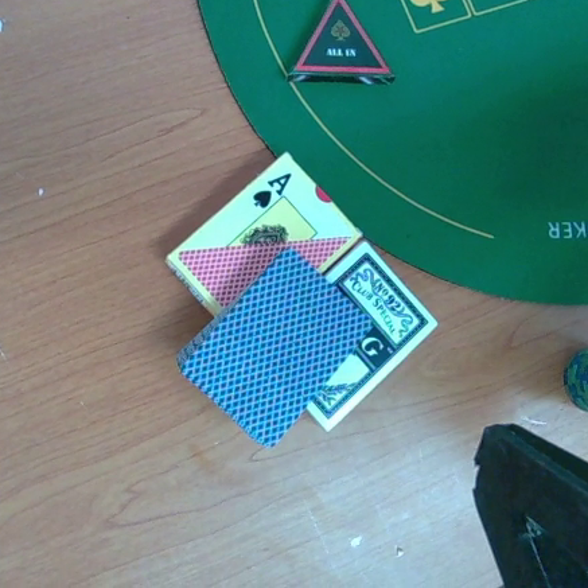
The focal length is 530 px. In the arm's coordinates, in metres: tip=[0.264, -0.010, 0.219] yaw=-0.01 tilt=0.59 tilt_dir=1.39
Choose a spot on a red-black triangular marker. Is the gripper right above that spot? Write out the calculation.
Red-black triangular marker: at (341, 53)
Where the gripper would land: (196, 385)
Offset right in the image ≈ 0.089 m
Offset up in the image ≈ 0.197 m
Image right, in the arm's axes = (cos(yaw), sin(yaw)) = (cos(-0.01), sin(-0.01)) = (1.000, -0.010)
Image up, in the arm's axes = (-sin(yaw), cos(yaw)) = (0.010, 1.000)
Move = offset right * image right + offset up * image up = 0.089 * (1.000, -0.010) + 0.197 * (0.010, 1.000) = (0.091, 0.196) m
Goal = tip + move = (0.264, -0.010) + (0.091, 0.196) = (0.355, 0.186) m
Distance to move = sqrt(0.091^2 + 0.196^2) = 0.216 m
Lined up (within 0.02 m)? 0.216 >= 0.02, so no
